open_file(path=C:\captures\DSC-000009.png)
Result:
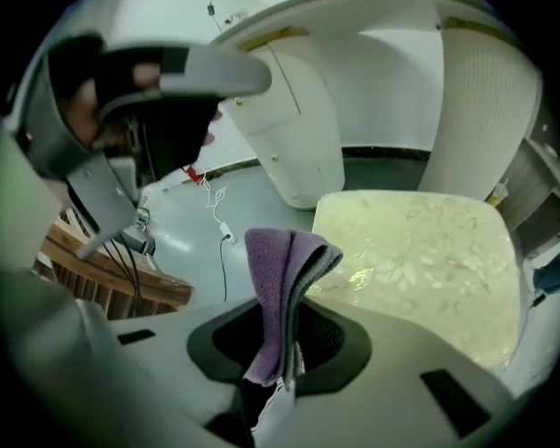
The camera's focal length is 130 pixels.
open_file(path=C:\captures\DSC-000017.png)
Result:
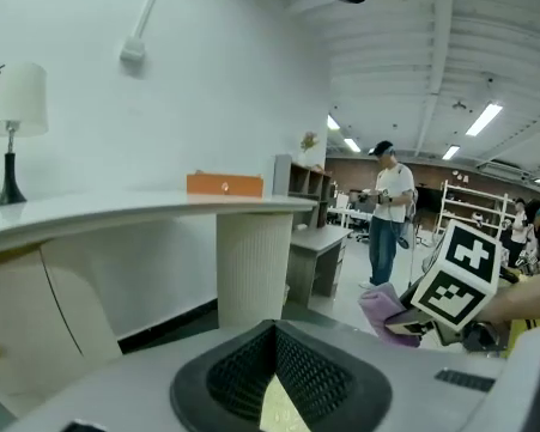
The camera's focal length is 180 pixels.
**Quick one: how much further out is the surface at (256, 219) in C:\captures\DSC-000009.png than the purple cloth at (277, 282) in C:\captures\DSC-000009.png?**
79.9 cm

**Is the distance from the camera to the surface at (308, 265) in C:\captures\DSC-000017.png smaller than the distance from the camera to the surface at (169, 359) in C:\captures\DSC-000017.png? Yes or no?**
no

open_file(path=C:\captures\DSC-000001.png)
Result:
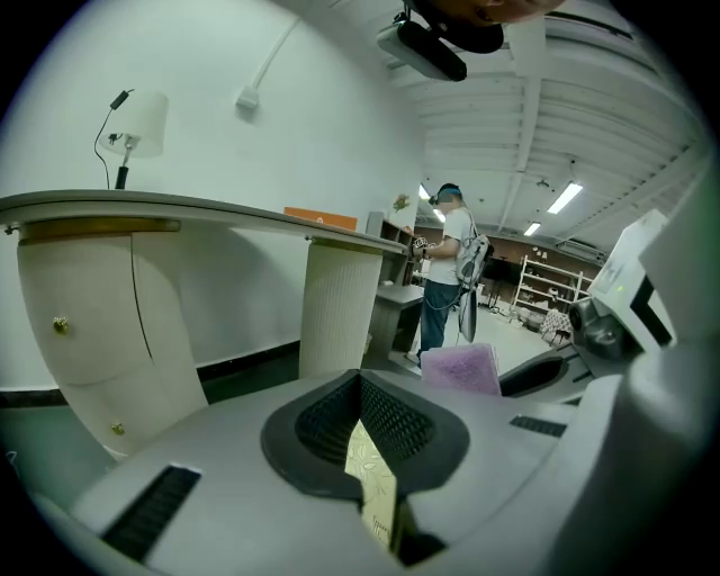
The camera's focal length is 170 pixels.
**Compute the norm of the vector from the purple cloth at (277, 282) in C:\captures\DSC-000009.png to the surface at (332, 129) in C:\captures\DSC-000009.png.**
55.5 cm

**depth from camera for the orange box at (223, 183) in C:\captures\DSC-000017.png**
54.8 cm

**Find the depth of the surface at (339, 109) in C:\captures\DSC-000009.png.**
58.2 cm

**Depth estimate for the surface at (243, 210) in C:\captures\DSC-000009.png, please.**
99.1 cm

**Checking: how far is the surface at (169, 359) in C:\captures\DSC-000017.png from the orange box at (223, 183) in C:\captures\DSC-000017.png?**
52.5 cm

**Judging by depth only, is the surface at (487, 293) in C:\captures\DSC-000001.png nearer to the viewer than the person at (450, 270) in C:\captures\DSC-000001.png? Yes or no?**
no

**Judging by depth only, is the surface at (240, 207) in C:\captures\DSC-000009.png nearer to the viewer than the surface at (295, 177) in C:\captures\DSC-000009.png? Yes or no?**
no

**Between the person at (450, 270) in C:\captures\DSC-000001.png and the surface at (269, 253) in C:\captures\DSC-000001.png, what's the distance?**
120.5 cm

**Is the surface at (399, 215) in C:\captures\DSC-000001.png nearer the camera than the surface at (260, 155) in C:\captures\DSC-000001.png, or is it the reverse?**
the surface at (260, 155) in C:\captures\DSC-000001.png

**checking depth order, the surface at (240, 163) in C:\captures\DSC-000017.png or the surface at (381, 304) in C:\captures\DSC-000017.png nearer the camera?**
the surface at (381, 304) in C:\captures\DSC-000017.png

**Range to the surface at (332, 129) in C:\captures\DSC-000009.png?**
42.4 cm

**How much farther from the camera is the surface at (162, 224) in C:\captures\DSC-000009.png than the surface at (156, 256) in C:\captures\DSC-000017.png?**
91.5 cm

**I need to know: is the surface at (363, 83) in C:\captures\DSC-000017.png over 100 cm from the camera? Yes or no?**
yes

